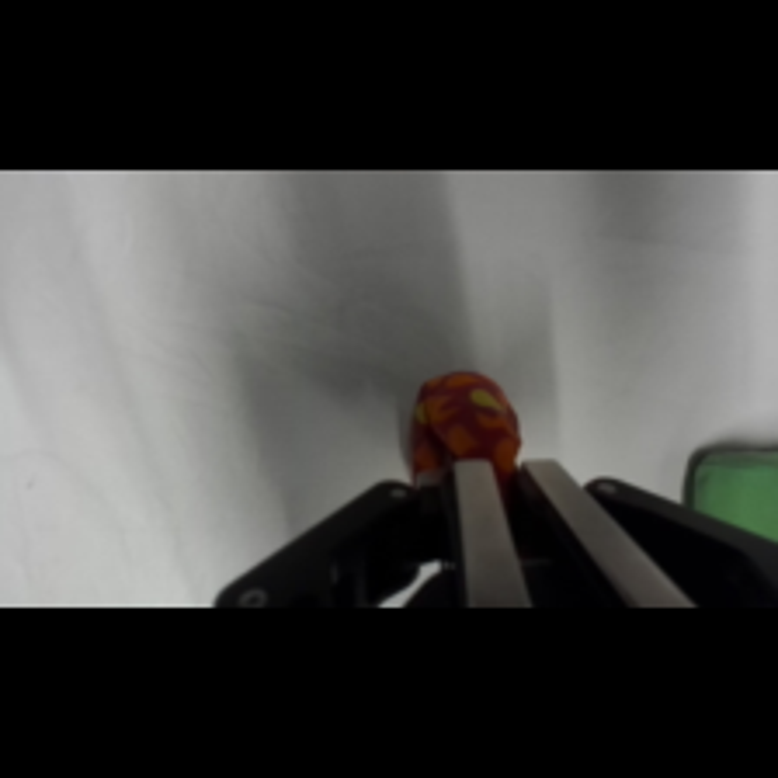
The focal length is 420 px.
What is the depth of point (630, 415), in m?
0.199
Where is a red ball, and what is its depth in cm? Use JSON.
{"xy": [463, 421], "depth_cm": 14.2}
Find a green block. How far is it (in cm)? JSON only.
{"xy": [738, 487], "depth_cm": 19.2}
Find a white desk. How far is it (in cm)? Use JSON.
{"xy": [210, 349], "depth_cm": 17.9}
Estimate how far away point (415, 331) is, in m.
0.183
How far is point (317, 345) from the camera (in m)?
0.181
